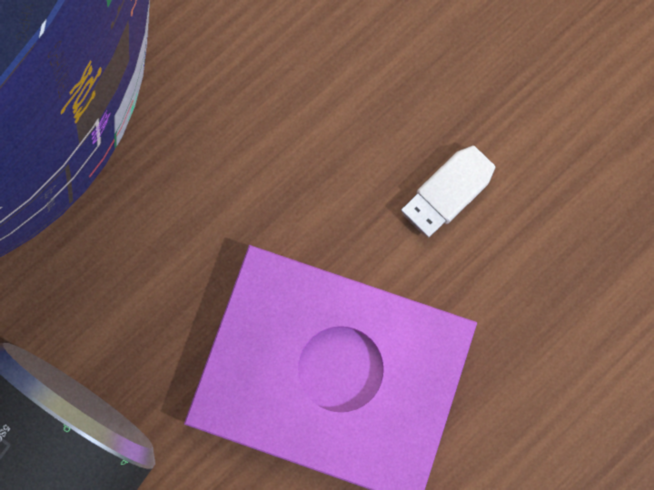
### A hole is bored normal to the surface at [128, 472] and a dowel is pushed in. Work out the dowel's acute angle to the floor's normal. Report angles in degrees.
64

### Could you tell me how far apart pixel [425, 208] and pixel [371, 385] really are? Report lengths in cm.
6.7

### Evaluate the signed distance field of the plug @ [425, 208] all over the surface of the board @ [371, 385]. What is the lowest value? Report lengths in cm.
2.5

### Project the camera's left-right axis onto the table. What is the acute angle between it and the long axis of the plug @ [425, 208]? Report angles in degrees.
44

